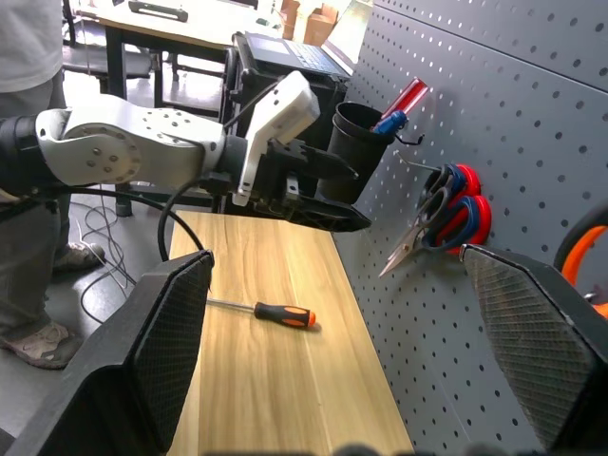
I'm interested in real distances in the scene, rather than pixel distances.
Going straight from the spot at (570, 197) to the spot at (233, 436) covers 37cm.
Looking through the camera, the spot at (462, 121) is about 37cm away.
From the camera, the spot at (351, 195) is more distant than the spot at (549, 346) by 42cm.
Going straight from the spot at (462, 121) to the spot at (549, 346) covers 35cm.
